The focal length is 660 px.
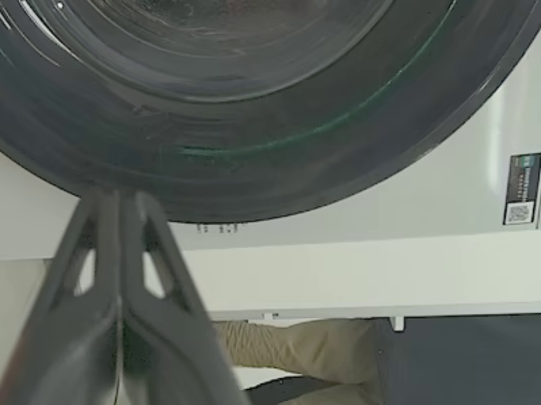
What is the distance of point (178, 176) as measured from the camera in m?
0.494

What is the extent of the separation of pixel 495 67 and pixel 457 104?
3.4cm

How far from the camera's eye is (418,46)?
18.48 inches

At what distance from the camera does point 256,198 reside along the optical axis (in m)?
0.498

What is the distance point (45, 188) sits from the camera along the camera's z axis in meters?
0.532

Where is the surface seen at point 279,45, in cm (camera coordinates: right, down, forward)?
(0.7, -11.7, 49.5)

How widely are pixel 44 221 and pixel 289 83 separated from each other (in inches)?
9.39

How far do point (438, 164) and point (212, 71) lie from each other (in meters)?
0.191

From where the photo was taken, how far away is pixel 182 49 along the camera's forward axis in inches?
19.43

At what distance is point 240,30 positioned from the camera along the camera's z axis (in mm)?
494

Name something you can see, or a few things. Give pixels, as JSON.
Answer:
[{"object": "person", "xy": [482, 397]}]

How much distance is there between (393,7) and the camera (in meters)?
0.465

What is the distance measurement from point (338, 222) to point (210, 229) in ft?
0.347

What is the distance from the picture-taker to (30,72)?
1.454 feet

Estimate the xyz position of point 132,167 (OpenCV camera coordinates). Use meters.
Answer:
(-0.102, -0.026, 0.486)
